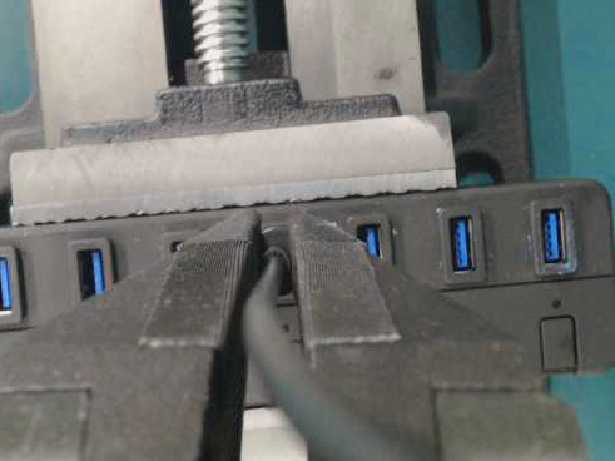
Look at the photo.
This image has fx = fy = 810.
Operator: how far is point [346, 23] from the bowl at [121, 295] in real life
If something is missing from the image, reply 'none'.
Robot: none
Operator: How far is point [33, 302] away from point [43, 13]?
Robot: about 7.6 centimeters
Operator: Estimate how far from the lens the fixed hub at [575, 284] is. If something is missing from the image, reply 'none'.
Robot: about 19.0 centimeters
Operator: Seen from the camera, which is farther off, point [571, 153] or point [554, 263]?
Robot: point [571, 153]
